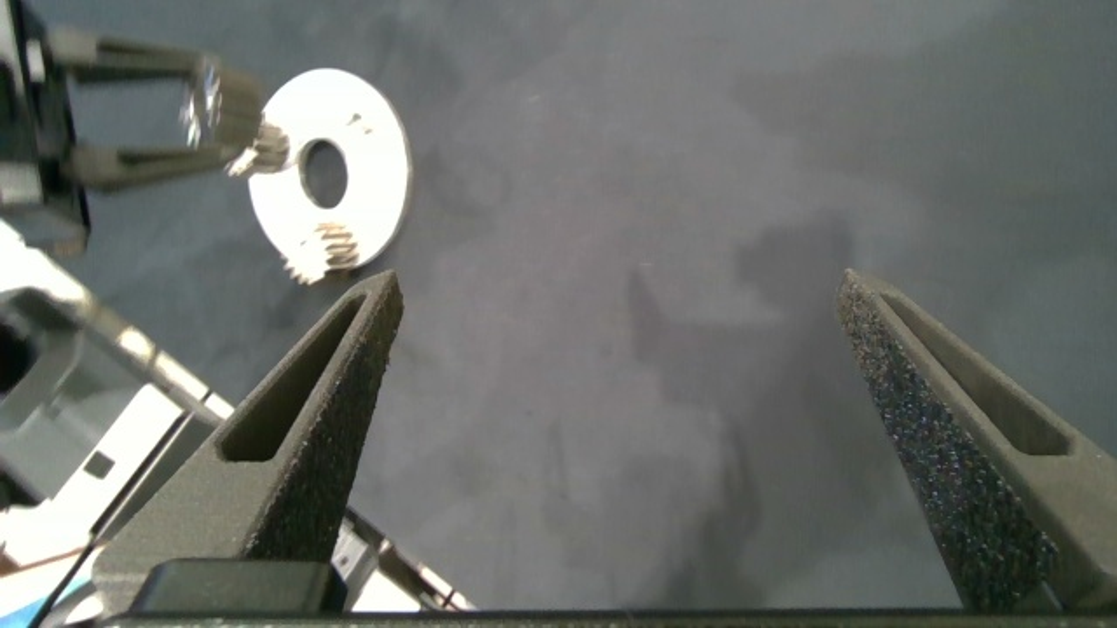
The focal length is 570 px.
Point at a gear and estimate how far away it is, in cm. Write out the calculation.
Location: (327, 250)
Opposite edges: (286, 265), (352, 239)
Span in pixels = sqrt((352 - 286)**2 + (265 - 239)**2) = 71 px
Physical span ~ 4.9 cm
Distance = focal length * physical span / span in pixels = 570 * 4.9 / 71 = 39.3 cm
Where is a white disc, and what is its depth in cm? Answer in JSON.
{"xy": [327, 107], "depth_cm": 39.0}
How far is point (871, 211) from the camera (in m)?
0.29
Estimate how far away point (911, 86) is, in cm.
27.4
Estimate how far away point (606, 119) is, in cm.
33.0
